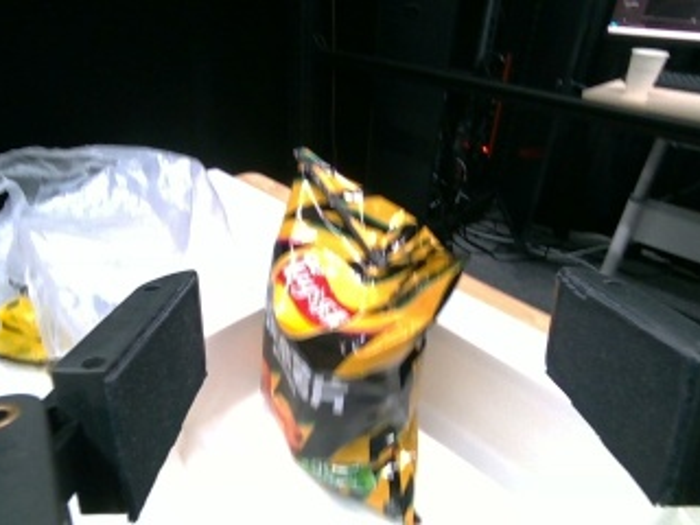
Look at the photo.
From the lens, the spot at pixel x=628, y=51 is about 145 cm away.
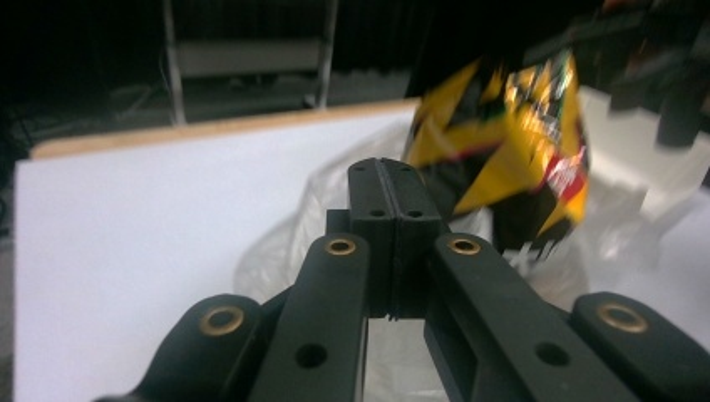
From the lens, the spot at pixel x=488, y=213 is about 18 cm away.
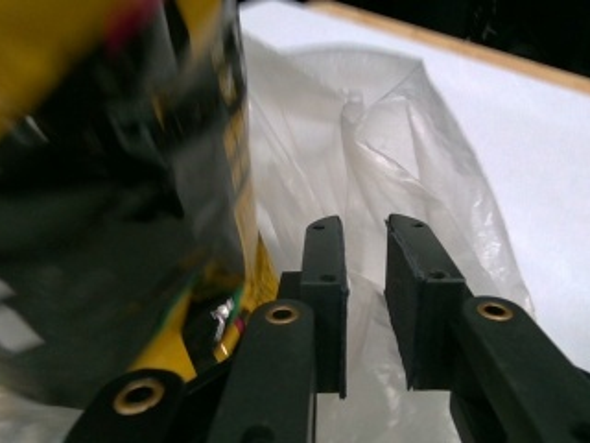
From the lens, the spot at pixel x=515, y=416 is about 5 cm away.
